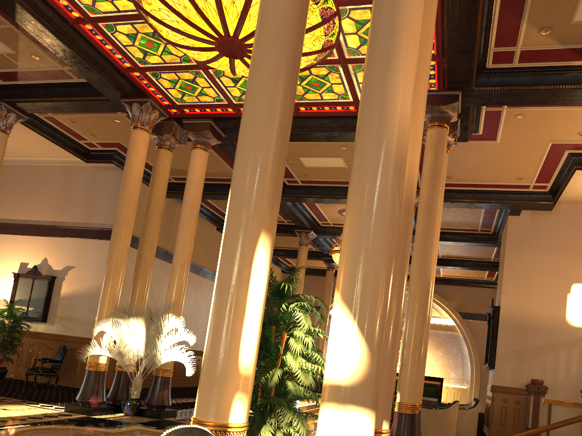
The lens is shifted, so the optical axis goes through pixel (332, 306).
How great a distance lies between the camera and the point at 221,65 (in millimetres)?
7576

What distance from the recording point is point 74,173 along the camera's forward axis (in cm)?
1404

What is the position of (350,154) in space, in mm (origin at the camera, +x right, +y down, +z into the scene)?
(437, -3497, 11413)

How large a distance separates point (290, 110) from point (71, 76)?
8113mm

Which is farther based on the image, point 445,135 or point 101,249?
point 101,249

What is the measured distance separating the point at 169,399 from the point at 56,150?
8631 millimetres

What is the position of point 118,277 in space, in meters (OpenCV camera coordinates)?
(-3.89, -0.53, 9.07)

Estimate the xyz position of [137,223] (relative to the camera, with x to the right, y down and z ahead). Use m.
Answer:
(-5.55, -2.35, 14.15)

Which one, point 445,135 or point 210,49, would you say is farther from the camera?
point 445,135

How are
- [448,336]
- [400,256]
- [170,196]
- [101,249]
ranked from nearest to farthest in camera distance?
[400,256] → [101,249] → [170,196] → [448,336]

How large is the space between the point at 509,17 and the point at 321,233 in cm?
1140

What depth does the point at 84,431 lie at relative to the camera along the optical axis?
714 centimetres

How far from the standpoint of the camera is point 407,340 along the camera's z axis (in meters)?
7.60

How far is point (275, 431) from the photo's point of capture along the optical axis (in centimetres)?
371

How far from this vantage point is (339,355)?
2.92 meters

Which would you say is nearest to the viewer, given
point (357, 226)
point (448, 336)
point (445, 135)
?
point (357, 226)

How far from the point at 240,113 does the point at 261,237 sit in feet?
25.4

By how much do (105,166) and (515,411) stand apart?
1297 centimetres

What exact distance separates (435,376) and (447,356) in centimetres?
112

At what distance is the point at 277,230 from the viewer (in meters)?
18.0

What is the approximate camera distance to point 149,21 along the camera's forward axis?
7.20 m

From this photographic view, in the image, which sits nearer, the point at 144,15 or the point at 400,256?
the point at 400,256

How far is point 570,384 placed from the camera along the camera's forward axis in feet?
40.6
